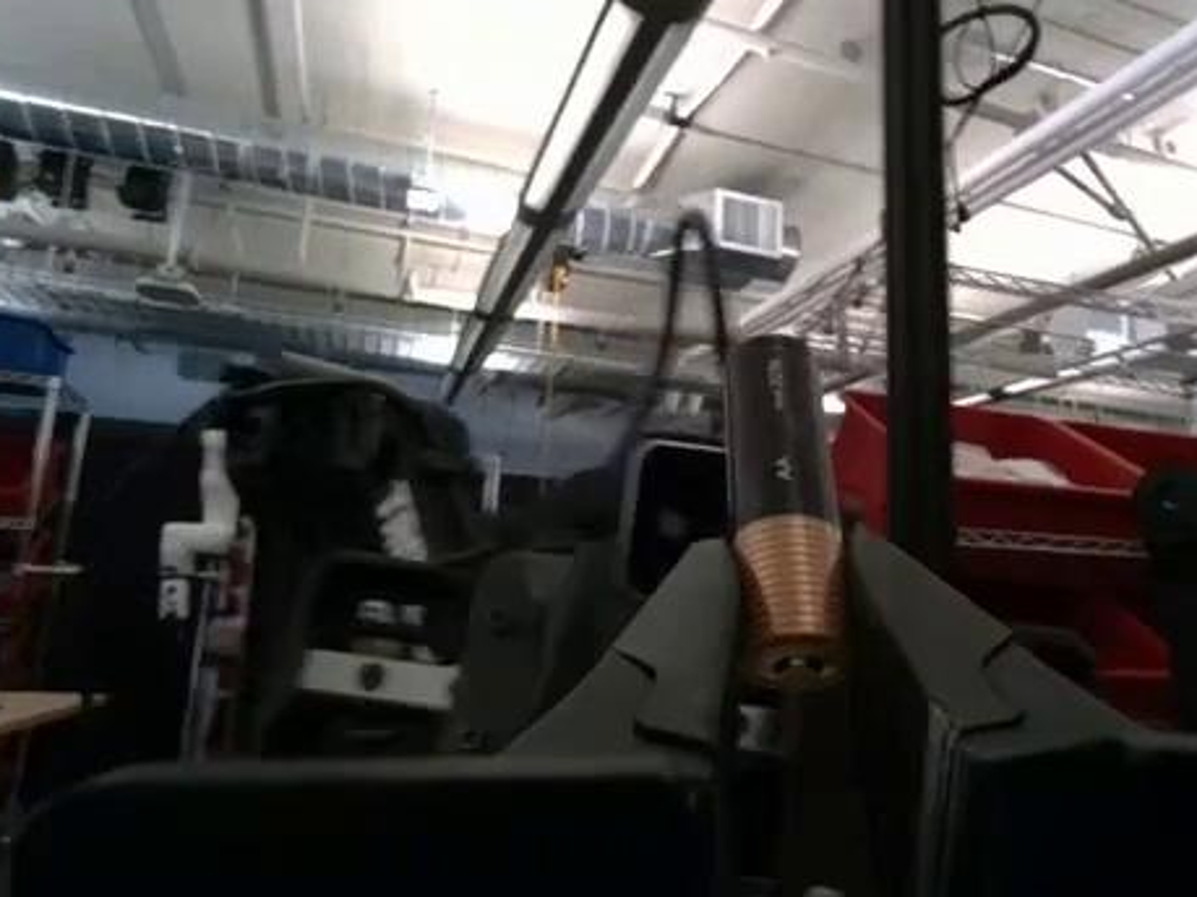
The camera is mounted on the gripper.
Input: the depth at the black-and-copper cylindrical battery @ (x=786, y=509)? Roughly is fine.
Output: 4 in
